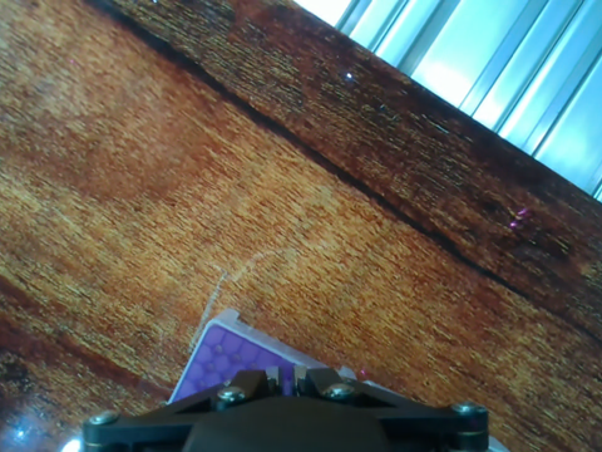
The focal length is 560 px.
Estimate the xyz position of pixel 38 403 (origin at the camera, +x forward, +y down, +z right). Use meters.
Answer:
(0.311, 0.097, -0.143)

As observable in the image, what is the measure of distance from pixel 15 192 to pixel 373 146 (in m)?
0.197

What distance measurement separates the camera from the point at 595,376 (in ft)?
1.009

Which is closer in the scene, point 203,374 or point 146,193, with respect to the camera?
point 203,374

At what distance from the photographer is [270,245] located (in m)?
0.308

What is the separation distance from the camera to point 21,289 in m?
0.310

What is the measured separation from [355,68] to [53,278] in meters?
0.200

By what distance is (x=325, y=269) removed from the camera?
0.308m

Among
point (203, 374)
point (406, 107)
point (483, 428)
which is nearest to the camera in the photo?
point (483, 428)

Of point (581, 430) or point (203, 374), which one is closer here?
point (203, 374)

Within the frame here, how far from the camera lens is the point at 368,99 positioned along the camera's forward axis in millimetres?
308

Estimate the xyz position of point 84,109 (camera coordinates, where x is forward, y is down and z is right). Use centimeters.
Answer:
(30.9, -6.3, -11.8)

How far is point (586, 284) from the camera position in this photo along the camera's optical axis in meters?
0.307

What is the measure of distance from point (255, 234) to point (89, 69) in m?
0.127

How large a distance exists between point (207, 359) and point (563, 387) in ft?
0.629

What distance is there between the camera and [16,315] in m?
0.310

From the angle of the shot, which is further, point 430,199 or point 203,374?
point 430,199

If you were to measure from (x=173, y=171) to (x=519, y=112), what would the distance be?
191 mm

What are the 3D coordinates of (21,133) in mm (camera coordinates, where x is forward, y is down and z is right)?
(309, -50, -152)

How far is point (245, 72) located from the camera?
0.308m

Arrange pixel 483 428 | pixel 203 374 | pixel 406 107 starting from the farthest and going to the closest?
pixel 406 107
pixel 203 374
pixel 483 428

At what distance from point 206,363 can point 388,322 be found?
103 mm

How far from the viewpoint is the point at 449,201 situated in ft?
1.009
